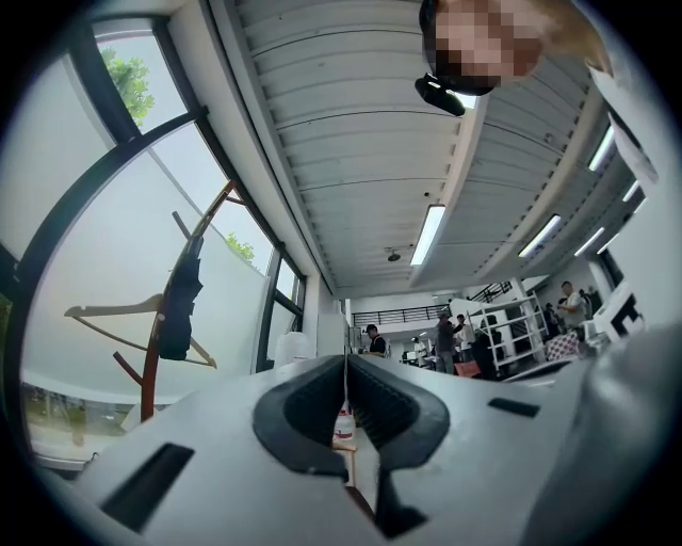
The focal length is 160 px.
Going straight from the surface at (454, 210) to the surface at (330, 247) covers 2.0 meters.
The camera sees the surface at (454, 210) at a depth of 1.9 meters.
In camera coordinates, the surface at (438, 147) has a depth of 1.3 meters.
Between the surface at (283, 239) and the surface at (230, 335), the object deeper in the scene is the surface at (283, 239).
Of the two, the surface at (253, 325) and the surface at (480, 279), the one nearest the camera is the surface at (253, 325).
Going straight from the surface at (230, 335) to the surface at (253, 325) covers 0.3 meters.
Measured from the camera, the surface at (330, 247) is 2.7 meters away.
